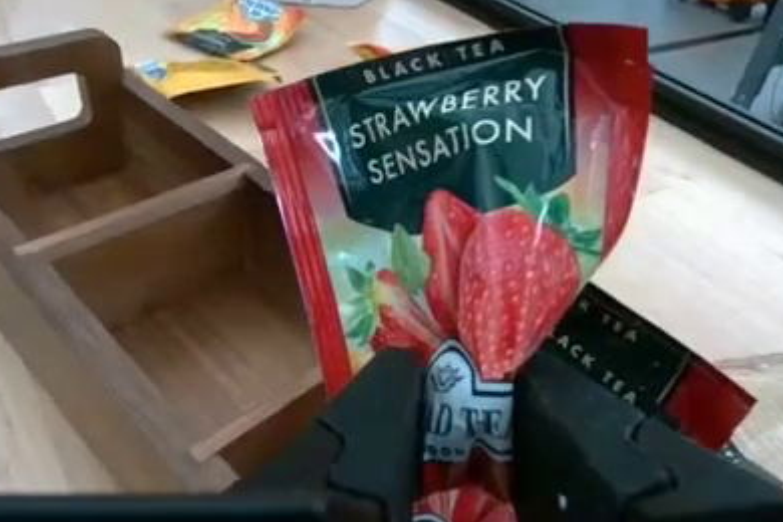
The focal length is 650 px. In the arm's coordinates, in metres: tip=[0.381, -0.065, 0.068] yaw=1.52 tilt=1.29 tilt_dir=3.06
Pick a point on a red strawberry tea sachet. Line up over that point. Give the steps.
Red strawberry tea sachet: at (464, 268)
Going straight down, the gripper lands at: (458, 360)
Gap right in the image ~ -0.002 m
Gap up in the image ~ 0.000 m
Image right, in the arm's axes = (cos(yaw), sin(yaw)) = (cos(1.52), sin(1.52)) = (0.051, 0.999)
Image up, in the arm's axes = (-sin(yaw), cos(yaw)) = (-0.999, 0.051)
Move = gap right * image right + gap up * image up = -0.002 * (0.051, 0.999) + 0.000 * (-0.999, 0.051) = (0.000, -0.002) m
New position = tip + move = (0.381, -0.065) + (0.000, -0.002) = (0.381, -0.067) m
Distance to move = sqrt(0.000**2 + (-0.002)**2) = 0.002 m
Lined up before the move (within 0.02 m)? 0.002 < 0.02, so yes
